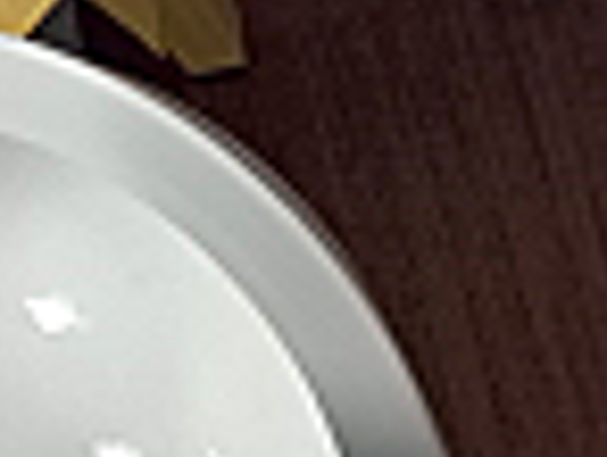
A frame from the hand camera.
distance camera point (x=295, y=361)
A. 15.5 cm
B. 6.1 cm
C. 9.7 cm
A

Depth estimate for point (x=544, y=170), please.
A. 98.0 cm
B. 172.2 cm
A

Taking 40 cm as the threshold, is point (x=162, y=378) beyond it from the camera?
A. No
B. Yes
A

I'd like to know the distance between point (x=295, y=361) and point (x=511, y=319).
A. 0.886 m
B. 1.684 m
A

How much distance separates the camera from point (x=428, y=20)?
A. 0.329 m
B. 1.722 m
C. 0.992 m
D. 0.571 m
C

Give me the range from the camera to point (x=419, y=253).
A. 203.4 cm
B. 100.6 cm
B

